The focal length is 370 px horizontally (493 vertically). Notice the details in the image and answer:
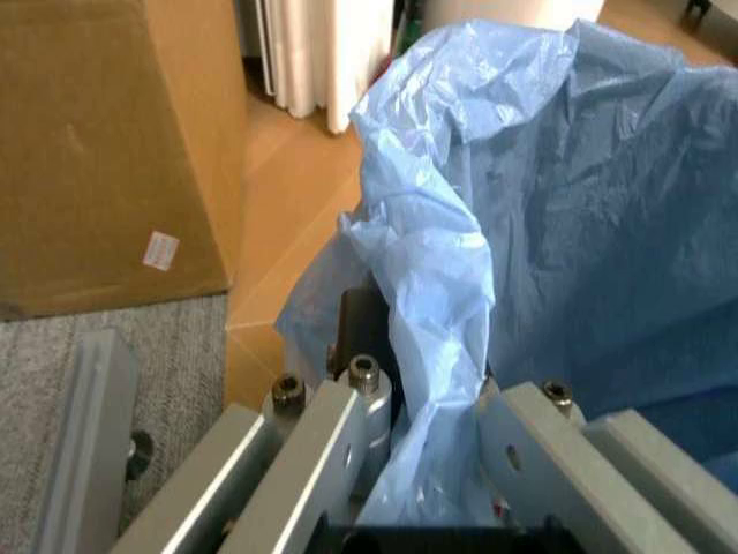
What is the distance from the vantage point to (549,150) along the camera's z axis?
0.158 meters

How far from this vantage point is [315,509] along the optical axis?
0.068m

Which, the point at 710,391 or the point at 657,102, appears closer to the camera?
the point at 657,102

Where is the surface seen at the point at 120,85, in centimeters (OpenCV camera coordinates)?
(-20.6, -12.1, 30.9)

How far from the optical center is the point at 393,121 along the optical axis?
10.2 centimetres

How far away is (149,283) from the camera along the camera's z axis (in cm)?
45.4

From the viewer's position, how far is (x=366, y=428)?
0.093m

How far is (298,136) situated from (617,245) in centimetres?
56.7

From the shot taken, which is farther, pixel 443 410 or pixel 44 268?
pixel 44 268

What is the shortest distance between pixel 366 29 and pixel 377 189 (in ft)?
1.966

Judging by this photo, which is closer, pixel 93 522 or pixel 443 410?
pixel 443 410

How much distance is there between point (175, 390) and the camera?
0.433 meters

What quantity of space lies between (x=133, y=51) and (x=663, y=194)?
362mm

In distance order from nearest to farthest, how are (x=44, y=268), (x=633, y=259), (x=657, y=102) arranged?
(x=657, y=102) < (x=633, y=259) < (x=44, y=268)

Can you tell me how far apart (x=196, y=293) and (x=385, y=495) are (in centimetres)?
45.8

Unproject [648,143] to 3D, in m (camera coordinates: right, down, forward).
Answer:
(0.121, -0.043, 0.157)

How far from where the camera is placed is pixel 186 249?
1.421 ft

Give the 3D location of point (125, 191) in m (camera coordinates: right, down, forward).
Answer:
(-0.240, -0.066, 0.368)

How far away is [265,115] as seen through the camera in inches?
26.74

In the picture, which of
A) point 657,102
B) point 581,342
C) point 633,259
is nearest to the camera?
point 657,102

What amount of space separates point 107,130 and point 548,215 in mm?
360

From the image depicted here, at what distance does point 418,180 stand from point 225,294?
0.456 m

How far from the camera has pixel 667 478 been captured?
0.064m
